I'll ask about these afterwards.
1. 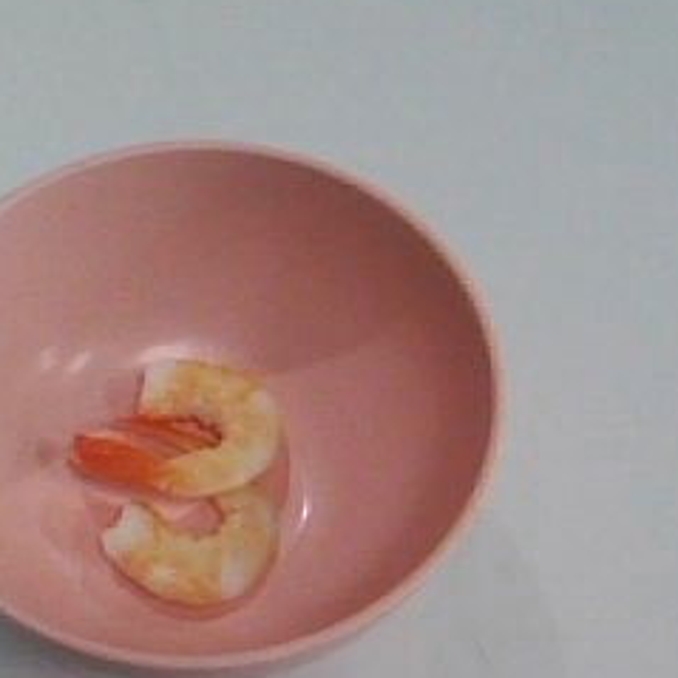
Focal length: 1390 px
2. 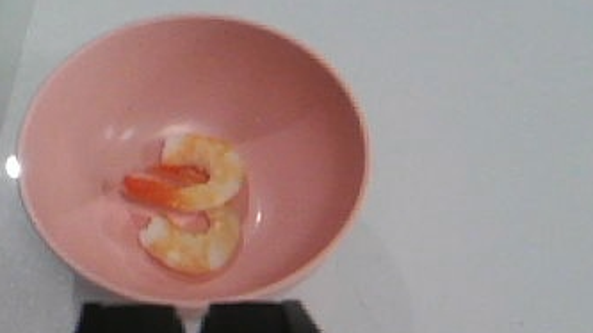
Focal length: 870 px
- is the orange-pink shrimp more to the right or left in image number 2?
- left
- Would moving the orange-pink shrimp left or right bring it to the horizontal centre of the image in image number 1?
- right
